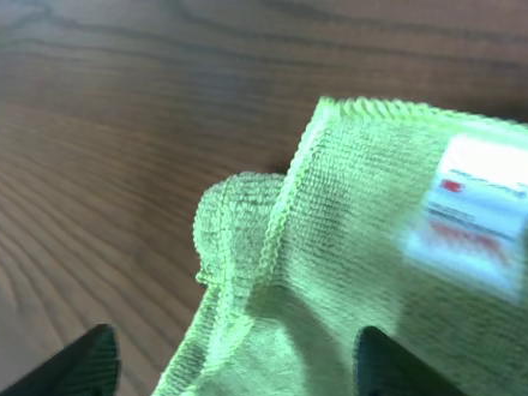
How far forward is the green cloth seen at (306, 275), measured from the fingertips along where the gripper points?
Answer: 2.8 cm along the approach axis.
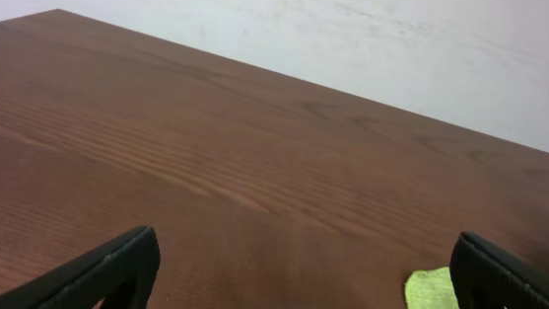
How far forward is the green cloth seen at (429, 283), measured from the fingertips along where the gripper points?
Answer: 13.4 cm along the approach axis.
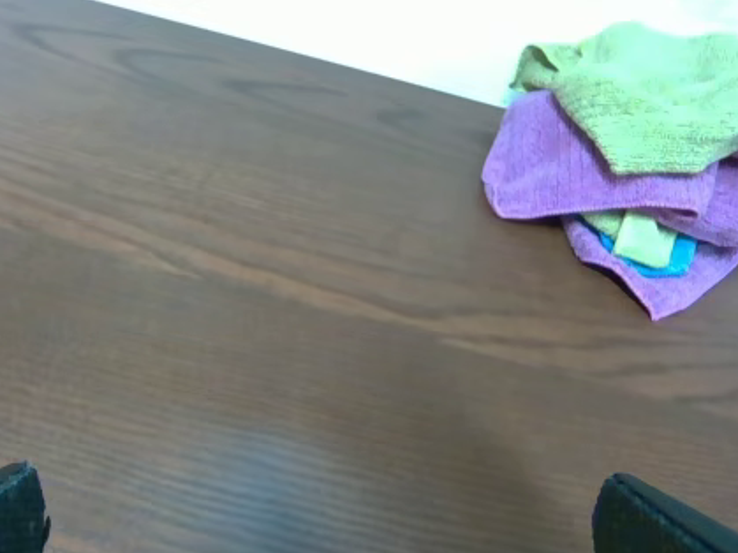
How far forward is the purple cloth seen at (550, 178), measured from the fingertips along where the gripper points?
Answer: 34.4 cm along the approach axis.
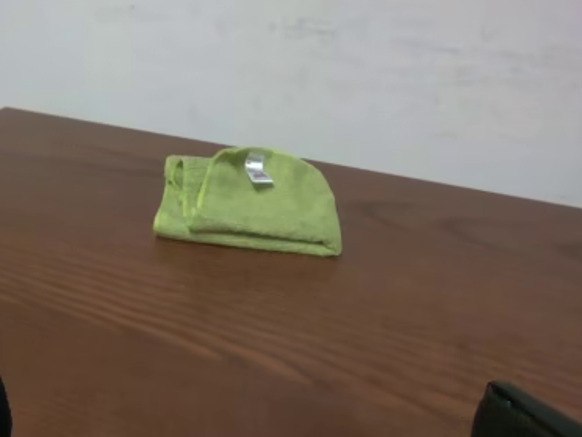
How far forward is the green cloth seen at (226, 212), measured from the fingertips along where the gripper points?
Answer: 33.5 cm along the approach axis.
